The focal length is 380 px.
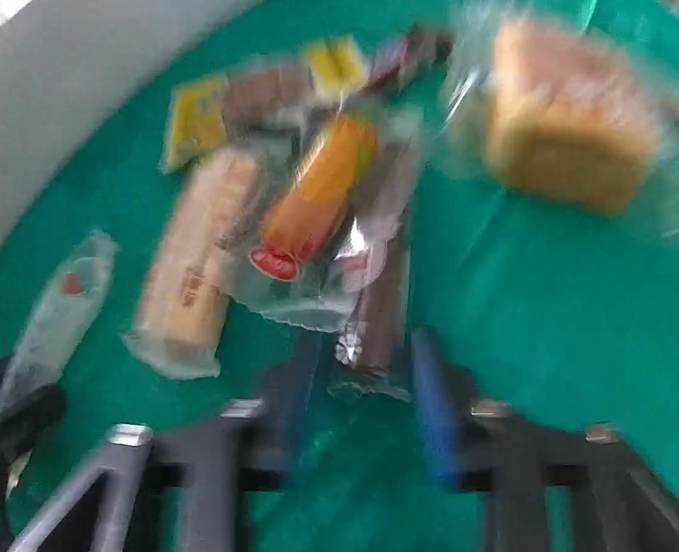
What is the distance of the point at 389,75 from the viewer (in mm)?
159

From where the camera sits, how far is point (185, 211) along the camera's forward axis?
14.1cm

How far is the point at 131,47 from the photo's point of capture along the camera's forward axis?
6.62 inches

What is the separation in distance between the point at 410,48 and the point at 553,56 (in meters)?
0.08

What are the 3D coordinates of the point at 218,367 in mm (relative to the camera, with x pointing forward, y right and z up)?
(127, -42, -32)

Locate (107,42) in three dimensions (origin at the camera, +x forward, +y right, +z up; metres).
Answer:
(0.152, -0.131, 0.123)

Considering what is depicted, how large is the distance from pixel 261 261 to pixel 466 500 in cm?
10.9

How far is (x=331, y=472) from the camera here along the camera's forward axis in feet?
0.39

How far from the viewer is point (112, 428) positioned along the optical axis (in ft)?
0.42

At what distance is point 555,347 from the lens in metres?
0.13

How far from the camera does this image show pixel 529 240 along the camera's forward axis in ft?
0.47

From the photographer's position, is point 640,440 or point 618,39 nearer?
point 640,440

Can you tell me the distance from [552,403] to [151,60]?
0.889ft

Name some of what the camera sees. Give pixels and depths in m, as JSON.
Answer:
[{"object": "dark brown bar", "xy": [384, 324], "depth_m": 0.121}]

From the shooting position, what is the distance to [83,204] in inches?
6.61

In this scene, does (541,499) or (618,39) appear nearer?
(541,499)

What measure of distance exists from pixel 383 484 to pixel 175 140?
0.584ft

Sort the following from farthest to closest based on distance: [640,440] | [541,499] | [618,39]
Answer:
[618,39]
[640,440]
[541,499]
